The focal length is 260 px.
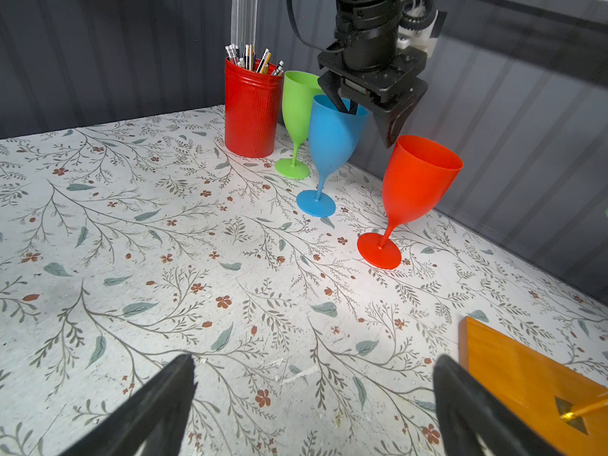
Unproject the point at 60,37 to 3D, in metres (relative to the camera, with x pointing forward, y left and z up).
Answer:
(0.444, 0.411, 0.303)

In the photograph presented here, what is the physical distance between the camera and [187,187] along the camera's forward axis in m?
0.432

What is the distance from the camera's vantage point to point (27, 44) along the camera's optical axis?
1.376 ft

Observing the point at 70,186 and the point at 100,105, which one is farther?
the point at 100,105

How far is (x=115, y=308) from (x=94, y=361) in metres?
0.050

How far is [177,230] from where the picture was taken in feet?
1.186

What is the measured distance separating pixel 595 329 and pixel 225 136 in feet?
2.353

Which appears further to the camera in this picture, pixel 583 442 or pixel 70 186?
pixel 70 186

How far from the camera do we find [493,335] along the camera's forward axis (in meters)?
0.312

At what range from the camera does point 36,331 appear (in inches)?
9.59

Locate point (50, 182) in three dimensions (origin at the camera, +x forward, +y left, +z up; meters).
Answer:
(0.378, 0.360, 0.062)

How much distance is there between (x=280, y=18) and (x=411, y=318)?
2.272ft

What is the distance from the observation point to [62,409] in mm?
210

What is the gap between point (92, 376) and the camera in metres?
0.228

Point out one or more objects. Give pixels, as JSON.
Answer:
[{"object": "upright red glass", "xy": [417, 182]}, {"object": "upright blue glass", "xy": [334, 133]}, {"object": "upright green glass", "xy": [298, 107]}]

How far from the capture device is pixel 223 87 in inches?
28.97

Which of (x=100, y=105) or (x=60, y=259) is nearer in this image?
(x=60, y=259)

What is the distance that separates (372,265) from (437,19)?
30.0cm
